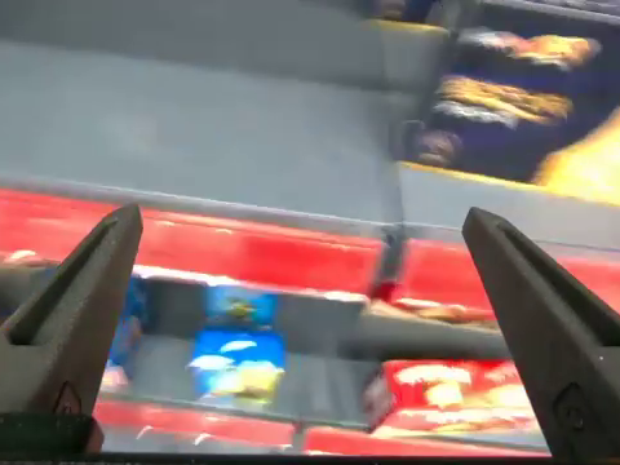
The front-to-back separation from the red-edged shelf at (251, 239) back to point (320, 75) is 9 cm.
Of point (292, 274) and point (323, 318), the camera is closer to point (292, 274).
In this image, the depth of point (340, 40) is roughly 37 cm.
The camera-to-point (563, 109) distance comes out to 24 cm.
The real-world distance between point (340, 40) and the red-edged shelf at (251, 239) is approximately 22 cm.
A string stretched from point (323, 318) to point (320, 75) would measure 42 cm.
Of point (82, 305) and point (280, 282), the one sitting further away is point (280, 282).
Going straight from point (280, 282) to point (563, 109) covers 18 cm.
